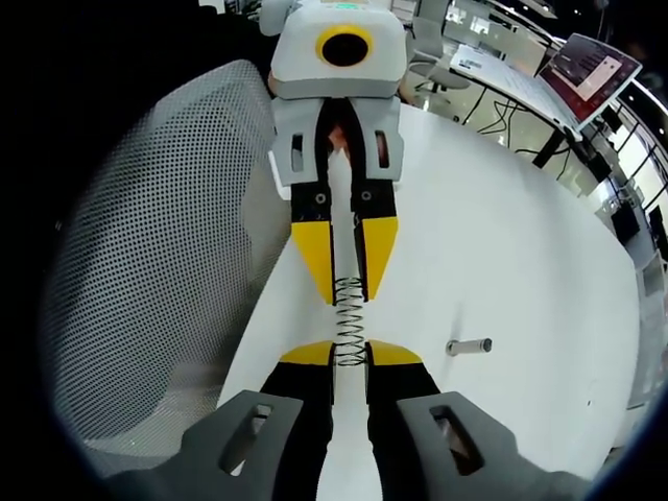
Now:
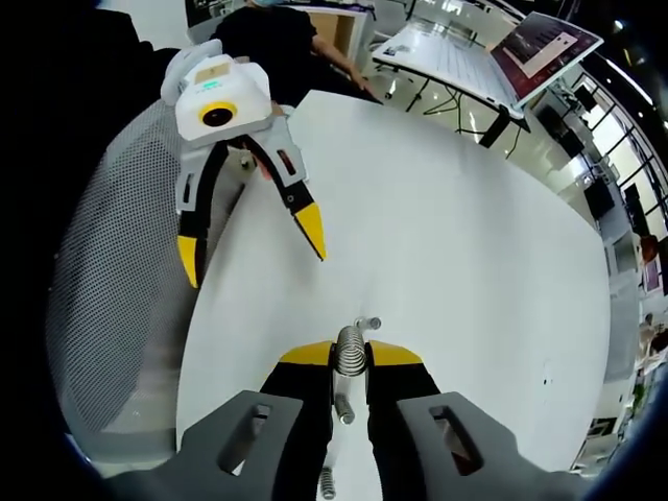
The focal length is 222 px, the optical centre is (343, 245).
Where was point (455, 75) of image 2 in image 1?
[525, 94]
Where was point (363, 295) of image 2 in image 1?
[457, 313]
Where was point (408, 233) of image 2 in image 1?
[493, 249]
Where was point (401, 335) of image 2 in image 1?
[488, 356]
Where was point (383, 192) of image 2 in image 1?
[467, 205]
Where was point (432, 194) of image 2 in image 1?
[507, 212]
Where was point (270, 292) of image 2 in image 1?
[357, 308]
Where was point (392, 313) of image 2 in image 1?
[482, 333]
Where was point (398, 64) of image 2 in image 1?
[474, 77]
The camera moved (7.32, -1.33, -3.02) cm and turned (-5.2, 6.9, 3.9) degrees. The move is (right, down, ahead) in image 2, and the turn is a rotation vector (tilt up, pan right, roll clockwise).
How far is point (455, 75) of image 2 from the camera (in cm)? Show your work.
Same point in image 1: (525, 94)
Lens distortion: too large to triangulate
Estimated depth ≈ 24.0 cm
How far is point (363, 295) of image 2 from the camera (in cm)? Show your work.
Same point in image 1: (457, 313)
Lens distortion: too large to triangulate
Estimated depth ≈ 24.9 cm
